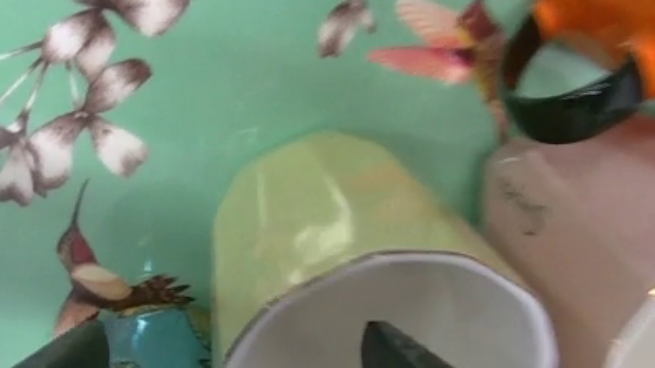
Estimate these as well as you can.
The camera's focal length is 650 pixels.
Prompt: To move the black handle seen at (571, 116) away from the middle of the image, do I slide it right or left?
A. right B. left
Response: A. right

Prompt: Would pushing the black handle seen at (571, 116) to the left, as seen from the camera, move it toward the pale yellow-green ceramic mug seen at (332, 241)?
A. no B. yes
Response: B. yes

